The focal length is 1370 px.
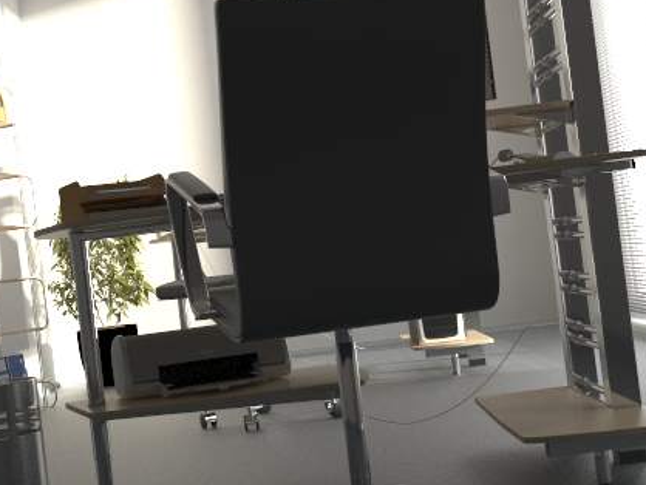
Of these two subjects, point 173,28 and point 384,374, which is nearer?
point 384,374

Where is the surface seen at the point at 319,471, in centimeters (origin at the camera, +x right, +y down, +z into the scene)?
(-1, 62, 374)

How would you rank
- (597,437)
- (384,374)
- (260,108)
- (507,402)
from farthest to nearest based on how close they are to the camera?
1. (384,374)
2. (507,402)
3. (597,437)
4. (260,108)

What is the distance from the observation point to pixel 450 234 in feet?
8.17

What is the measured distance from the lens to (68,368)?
26.0ft

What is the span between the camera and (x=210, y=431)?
490 centimetres

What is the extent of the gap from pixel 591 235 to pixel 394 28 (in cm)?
111

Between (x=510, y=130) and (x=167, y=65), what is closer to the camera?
(x=510, y=130)

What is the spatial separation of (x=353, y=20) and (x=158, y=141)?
5676mm

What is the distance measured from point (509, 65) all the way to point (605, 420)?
5104 mm

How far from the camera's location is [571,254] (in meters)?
3.78

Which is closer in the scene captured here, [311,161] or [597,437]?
[311,161]

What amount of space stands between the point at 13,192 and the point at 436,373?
256 centimetres

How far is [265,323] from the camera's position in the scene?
7.93ft

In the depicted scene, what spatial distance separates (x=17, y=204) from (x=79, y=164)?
76 cm

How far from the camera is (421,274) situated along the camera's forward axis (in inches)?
97.5

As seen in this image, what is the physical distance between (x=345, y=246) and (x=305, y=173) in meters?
0.15

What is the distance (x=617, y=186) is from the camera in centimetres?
715

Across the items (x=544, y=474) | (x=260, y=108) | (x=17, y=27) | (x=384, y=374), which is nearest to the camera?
(x=260, y=108)

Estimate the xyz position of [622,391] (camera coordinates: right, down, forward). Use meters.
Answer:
(0.72, 0.36, 3.31)

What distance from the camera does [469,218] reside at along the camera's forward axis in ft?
8.21

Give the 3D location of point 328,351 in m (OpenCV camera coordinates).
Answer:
(0.03, 0.63, 7.94)

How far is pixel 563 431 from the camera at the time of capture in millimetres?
3035
